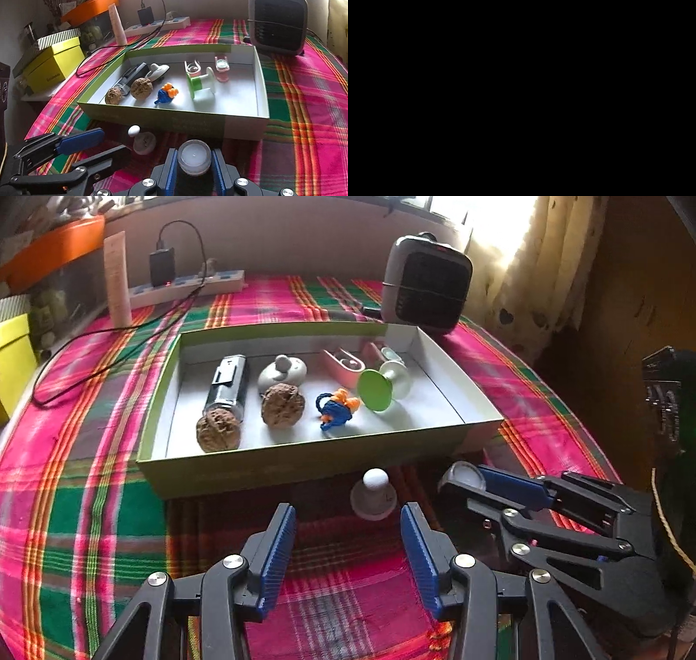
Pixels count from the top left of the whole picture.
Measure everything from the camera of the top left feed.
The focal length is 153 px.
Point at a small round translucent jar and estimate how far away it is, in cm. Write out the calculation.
Pixel: (194, 160)
Edge pixels: (194, 139), (194, 176)
Size in pixels = 176 - 139 = 37 px
Real size ~ 3.0 cm
Depth = focal length * real size / size in pixels = 153 * 3.0 / 37 = 12.4 cm
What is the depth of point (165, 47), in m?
0.24
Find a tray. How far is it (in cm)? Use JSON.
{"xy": [169, 120], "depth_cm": 14.5}
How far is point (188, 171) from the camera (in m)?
0.11
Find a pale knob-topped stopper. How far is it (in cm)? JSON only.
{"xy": [141, 140], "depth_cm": 14.0}
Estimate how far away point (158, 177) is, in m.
0.09
